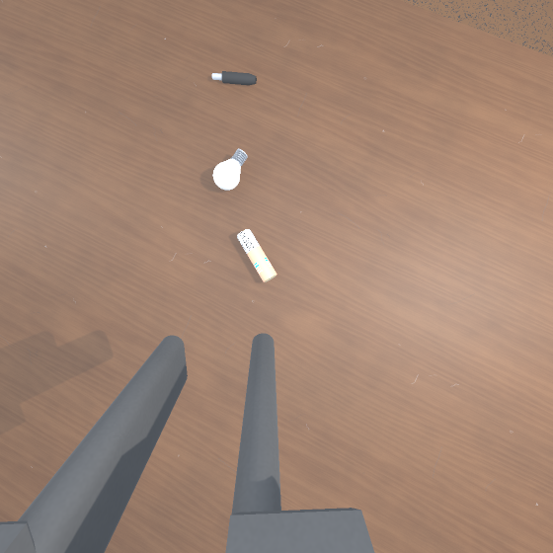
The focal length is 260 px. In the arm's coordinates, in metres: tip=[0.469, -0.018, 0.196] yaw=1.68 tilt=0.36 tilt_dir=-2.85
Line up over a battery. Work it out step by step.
Battery: at (256, 255)
Spot straight below the gripper: (259, 326)
Offset right in the image ≈ 0.000 m
Offset up in the image ≈ 0.064 m
Image right, in the arm's axes = (cos(yaw), sin(yaw)) = (cos(1.68), sin(1.68)) = (-0.109, 0.994)
Image up, in the arm's axes = (-sin(yaw), cos(yaw)) = (-0.994, -0.109)
Move = offset right * image right + offset up * image up = 0.000 * (-0.109, 0.994) + 0.064 * (-0.994, -0.109) = (-0.064, -0.007) m
Goal = tip + move = (0.469, -0.018) + (-0.064, -0.007) = (0.405, -0.025) m
Distance to move = sqrt((-0.064)^2 + (-0.007)^2) = 0.064 m
Already lined up (within 0.02 m)? 0.064 >= 0.02, so no
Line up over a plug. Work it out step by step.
Plug: at (235, 78)
Spot straight below the gripper: (259, 326)
Offset right in the image ≈ -0.019 m
Offset up in the image ≈ 0.243 m
Image right, in the arm's axes = (cos(yaw), sin(yaw)) = (cos(1.68), sin(1.68)) = (-0.109, 0.994)
Image up, in the arm's axes = (-sin(yaw), cos(yaw)) = (-0.994, -0.109)
Move = offset right * image right + offset up * image up = -0.019 * (-0.109, 0.994) + 0.243 * (-0.994, -0.109) = (-0.239, -0.045) m
Goal = tip + move = (0.469, -0.018) + (-0.239, -0.045) = (0.230, -0.063) m
Distance to move = sqrt((-0.239)^2 + (-0.045)^2) = 0.243 m
Already lined up (within 0.02 m)? 0.243 >= 0.02, so no
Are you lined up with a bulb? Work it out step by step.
Bulb: at (229, 171)
Spot straight below the gripper: (259, 326)
Offset right in the image ≈ -0.022 m
Offset up in the image ≈ 0.139 m
Image right, in the arm's axes = (cos(yaw), sin(yaw)) = (cos(1.68), sin(1.68)) = (-0.109, 0.994)
Image up, in the arm's axes = (-sin(yaw), cos(yaw)) = (-0.994, -0.109)
Move = offset right * image right + offset up * image up = -0.022 * (-0.109, 0.994) + 0.139 * (-0.994, -0.109) = (-0.136, -0.037) m
Goal = tip + move = (0.469, -0.018) + (-0.136, -0.037) = (0.333, -0.055) m
Distance to move = sqrt((-0.136)^2 + (-0.037)^2) = 0.141 m
Lined up (within 0.02 m)? 0.141 >= 0.02, so no
